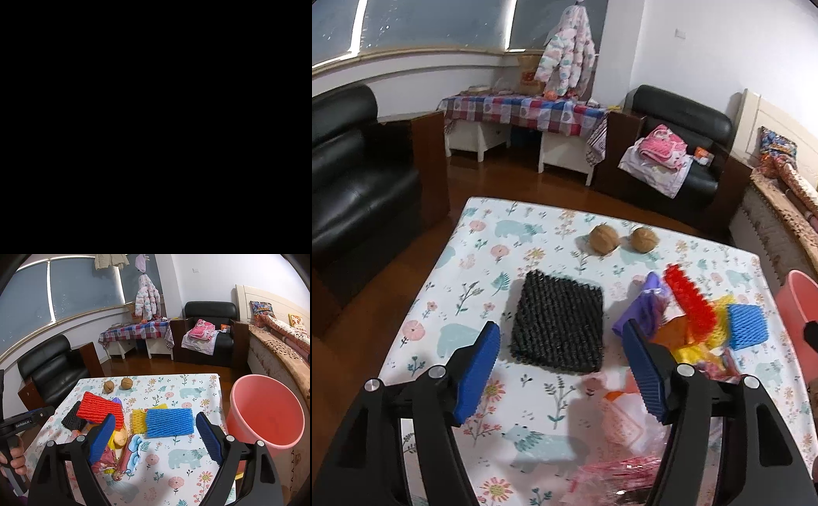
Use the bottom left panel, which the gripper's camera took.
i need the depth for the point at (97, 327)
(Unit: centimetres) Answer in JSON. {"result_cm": 178.9}
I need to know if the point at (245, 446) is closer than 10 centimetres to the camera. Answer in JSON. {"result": true}
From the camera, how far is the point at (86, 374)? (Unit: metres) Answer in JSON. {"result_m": 1.018}
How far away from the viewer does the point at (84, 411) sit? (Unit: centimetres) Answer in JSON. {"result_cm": 17.6}
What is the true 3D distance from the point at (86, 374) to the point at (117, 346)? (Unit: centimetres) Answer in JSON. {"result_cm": 103.4}
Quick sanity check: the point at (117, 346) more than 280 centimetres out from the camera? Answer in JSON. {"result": false}
